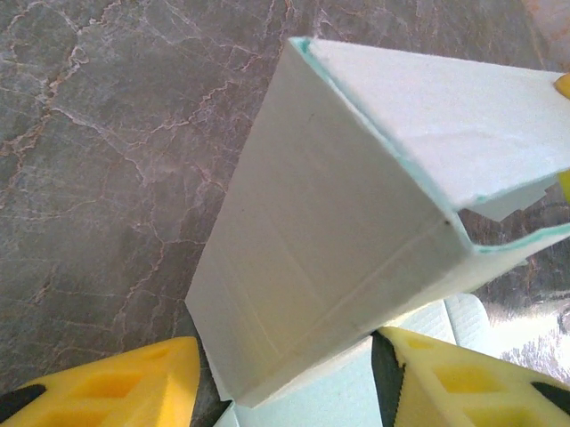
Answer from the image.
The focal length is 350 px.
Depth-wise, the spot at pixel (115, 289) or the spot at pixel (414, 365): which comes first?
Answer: For the spot at pixel (115, 289) versus the spot at pixel (414, 365), closer to the camera is the spot at pixel (414, 365).
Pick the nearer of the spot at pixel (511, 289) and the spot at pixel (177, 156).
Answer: Measured from the camera, the closer of the spot at pixel (511, 289) and the spot at pixel (177, 156) is the spot at pixel (177, 156).
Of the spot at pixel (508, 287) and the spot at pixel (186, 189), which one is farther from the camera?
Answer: Comparing the spot at pixel (508, 287) and the spot at pixel (186, 189), the more distant object is the spot at pixel (508, 287).
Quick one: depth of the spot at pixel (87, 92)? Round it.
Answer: From where the picture was taken, the spot at pixel (87, 92) is about 5 inches away.
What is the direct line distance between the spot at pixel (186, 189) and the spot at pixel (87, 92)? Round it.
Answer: Straight-line distance, the spot at pixel (186, 189) to the spot at pixel (87, 92): 2 inches.
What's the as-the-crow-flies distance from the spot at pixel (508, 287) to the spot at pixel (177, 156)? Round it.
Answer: The vector from the spot at pixel (508, 287) to the spot at pixel (177, 156) has a length of 10 inches.
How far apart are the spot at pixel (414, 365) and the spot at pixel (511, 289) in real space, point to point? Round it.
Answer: A string stretched from the spot at pixel (414, 365) to the spot at pixel (511, 289) would measure 10 inches.
